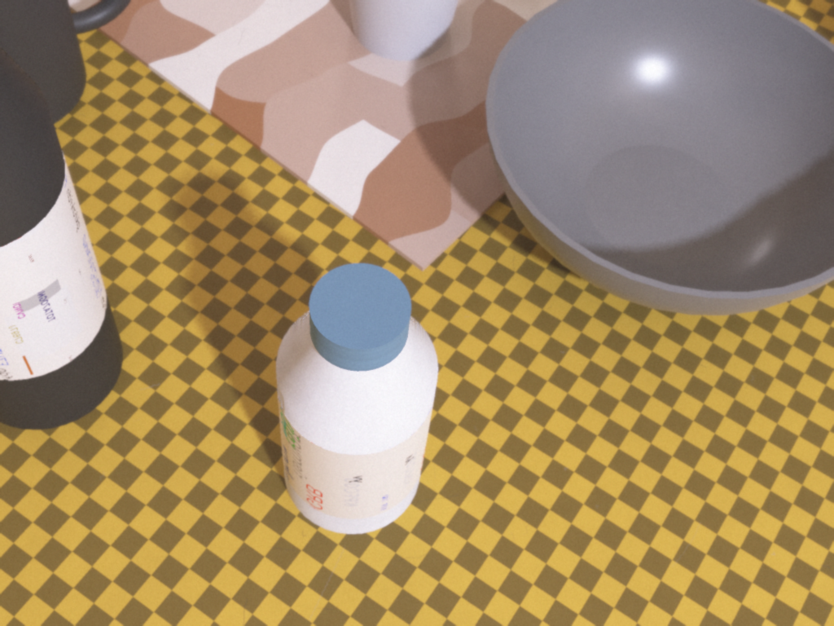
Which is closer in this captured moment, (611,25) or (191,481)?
(191,481)

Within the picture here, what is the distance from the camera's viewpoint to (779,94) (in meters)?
0.498

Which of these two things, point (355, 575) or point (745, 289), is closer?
point (355, 575)

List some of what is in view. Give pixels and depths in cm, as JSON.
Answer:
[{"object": "bottle", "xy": [355, 400], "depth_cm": 33.0}]

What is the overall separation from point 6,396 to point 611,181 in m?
0.273

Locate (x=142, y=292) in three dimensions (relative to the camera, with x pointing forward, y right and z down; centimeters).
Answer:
(45.5, -11.4, -0.9)

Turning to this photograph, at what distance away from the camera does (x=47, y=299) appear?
0.357 meters

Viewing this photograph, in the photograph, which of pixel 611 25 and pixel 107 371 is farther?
pixel 611 25

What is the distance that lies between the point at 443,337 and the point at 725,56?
19.1 centimetres

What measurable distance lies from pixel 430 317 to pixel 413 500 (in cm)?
8.2

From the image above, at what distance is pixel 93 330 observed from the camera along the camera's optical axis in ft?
1.291

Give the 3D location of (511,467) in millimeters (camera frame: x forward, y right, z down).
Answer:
(425, 37, 60)

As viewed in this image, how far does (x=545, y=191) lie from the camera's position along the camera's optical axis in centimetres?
48.2

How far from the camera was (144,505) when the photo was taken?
1.332 feet

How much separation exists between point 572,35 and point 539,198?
0.079 meters

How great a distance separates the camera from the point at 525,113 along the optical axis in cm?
48.5

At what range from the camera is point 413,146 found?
504 millimetres

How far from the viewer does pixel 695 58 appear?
0.509m
